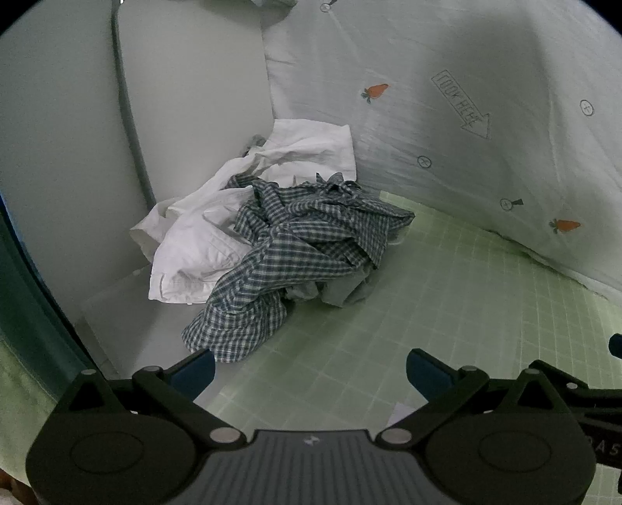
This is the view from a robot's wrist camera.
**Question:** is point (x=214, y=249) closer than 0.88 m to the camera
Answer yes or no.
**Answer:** Yes

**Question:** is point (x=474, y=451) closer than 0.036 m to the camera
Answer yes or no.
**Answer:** No

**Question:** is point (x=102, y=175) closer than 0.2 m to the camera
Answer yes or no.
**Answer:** No

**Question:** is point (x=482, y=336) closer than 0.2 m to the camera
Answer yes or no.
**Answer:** No

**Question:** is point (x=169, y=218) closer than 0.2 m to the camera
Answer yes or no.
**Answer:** No

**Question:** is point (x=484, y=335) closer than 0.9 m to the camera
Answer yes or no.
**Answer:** Yes

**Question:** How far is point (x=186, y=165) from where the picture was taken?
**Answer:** Approx. 0.478 m

